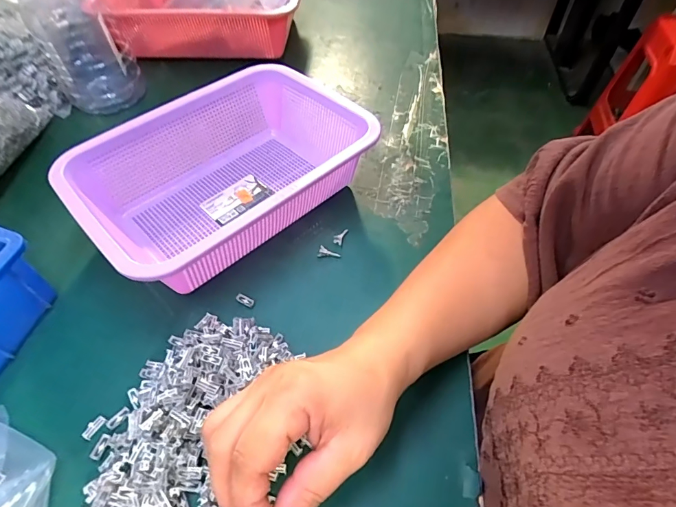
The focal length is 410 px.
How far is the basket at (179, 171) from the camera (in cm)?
40.2
